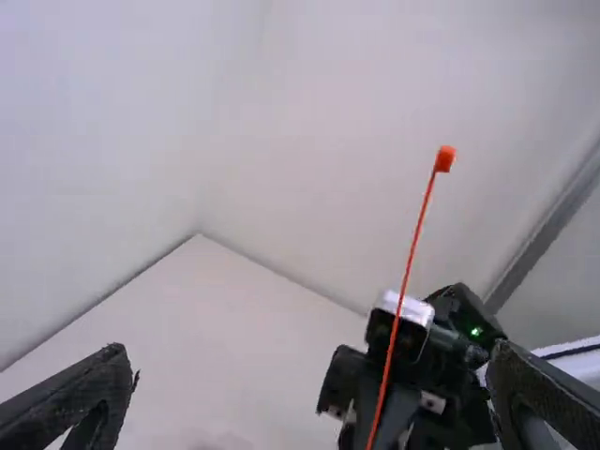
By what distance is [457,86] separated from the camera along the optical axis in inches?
32.42

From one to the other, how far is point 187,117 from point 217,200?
335 millimetres

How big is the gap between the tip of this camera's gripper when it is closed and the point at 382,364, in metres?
0.21

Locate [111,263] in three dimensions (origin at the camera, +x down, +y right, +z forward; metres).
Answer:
(0.067, -0.376, 0.694)

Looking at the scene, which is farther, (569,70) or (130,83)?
(569,70)

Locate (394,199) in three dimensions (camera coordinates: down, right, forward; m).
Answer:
(-0.075, 0.219, 0.933)

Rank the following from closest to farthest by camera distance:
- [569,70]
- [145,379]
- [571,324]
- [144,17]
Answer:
[144,17]
[145,379]
[569,70]
[571,324]

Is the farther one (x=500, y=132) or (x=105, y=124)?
(x=500, y=132)

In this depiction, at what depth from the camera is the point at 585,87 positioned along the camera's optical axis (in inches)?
30.51

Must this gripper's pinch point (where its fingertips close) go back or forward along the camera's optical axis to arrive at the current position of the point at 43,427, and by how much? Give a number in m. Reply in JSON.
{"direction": "back", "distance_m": 0.031}

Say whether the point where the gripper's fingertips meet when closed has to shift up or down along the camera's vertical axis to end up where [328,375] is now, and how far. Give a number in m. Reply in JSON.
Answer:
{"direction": "down", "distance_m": 0.084}

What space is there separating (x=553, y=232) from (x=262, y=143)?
2.432ft

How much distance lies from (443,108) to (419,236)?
31.9cm

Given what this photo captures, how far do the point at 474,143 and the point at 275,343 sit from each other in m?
0.65

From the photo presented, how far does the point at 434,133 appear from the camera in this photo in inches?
34.07

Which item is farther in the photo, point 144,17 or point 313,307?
point 313,307

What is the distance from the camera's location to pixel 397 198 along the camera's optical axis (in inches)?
36.63

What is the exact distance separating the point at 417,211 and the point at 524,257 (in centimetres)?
27.9

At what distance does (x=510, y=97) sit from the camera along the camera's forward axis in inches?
31.83

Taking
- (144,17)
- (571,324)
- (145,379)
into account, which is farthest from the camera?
(571,324)

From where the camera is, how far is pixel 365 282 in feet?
3.33

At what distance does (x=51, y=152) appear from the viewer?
0.45 meters

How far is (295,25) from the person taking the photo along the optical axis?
85.0 centimetres

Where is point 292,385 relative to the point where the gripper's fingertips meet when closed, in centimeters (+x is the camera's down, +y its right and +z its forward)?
(26.8, -3.0, 60.8)

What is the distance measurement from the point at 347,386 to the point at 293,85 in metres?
0.77

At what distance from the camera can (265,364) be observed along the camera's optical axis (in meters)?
0.72

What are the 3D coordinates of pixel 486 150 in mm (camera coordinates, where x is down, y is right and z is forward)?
(-184, 418, 855)
